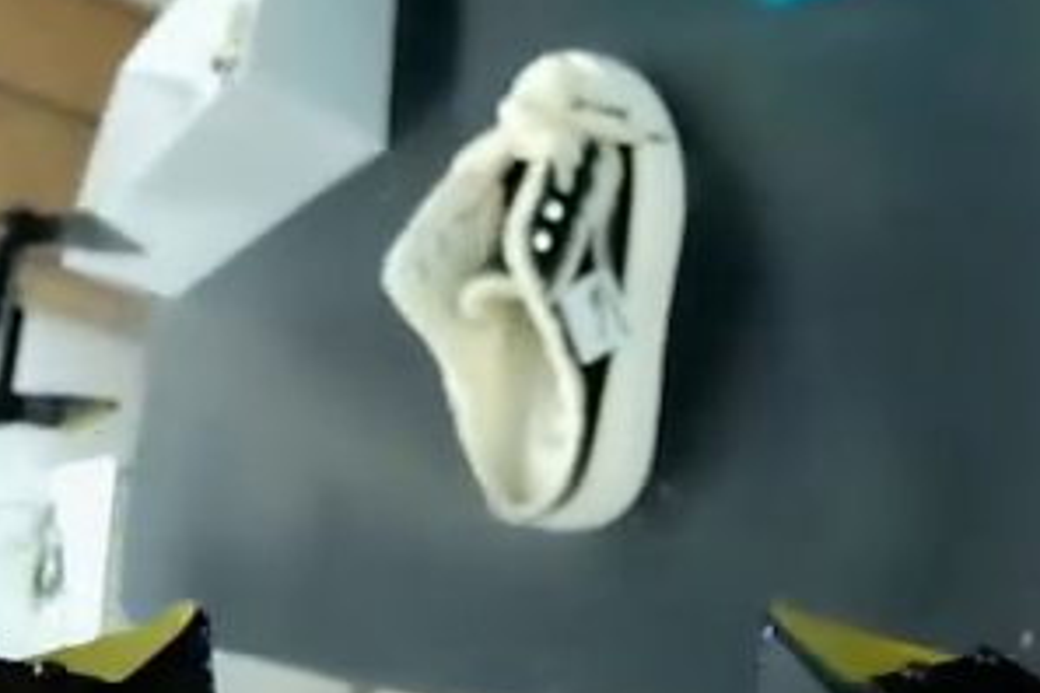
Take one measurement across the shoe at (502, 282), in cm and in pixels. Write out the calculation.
Physical size ≈ 13.9 cm
Edge pixels: (383, 267), (671, 305)
Size in pixels = √((671 - 383)² + (305 - 267)²) = 290 px
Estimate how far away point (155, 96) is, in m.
0.754
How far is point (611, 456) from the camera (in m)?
0.324
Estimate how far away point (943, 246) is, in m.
0.272
